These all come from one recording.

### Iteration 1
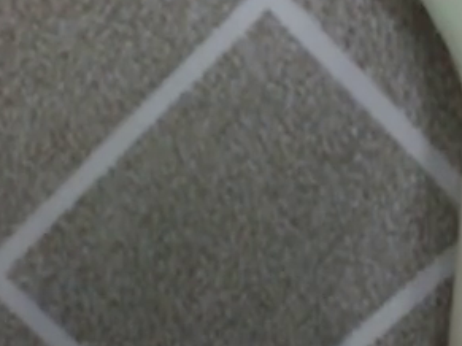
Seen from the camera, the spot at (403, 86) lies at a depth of 126mm.
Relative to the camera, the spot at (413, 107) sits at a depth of 126mm.
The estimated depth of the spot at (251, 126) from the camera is 125mm.

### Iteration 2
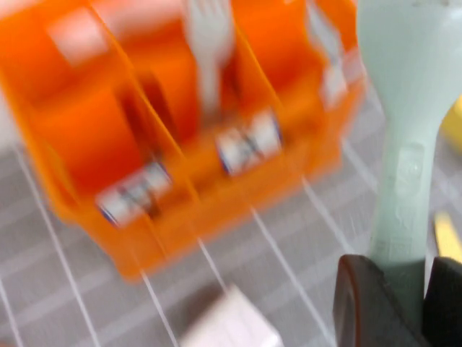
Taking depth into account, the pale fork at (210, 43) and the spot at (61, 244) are 200mm apart.
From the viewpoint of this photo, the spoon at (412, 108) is 113mm away.

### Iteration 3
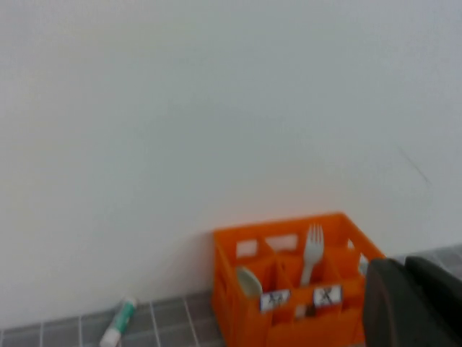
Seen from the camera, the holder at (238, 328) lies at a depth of 522mm.
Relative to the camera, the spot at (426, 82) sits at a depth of 595mm.
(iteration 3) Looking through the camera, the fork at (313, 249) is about 572mm away.
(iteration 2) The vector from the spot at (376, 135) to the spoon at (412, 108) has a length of 287mm.
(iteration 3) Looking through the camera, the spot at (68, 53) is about 448mm away.
